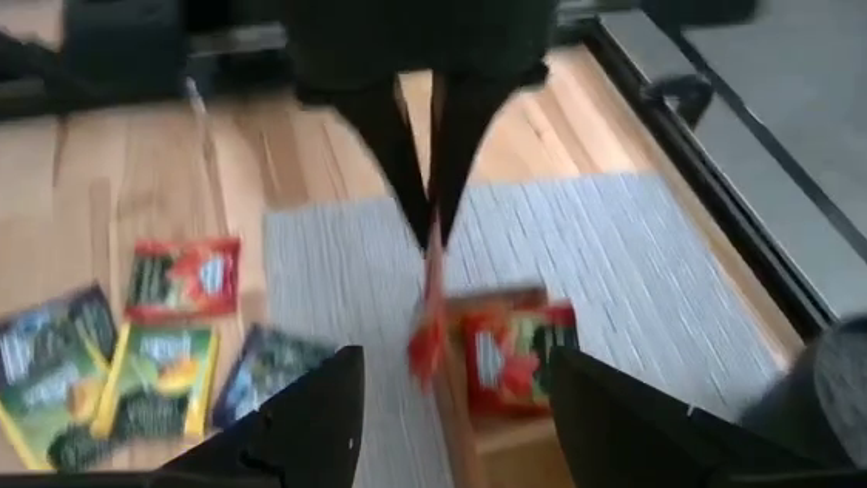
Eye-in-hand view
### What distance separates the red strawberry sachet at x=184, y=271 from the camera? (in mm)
368

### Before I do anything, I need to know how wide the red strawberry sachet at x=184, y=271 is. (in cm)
7.5

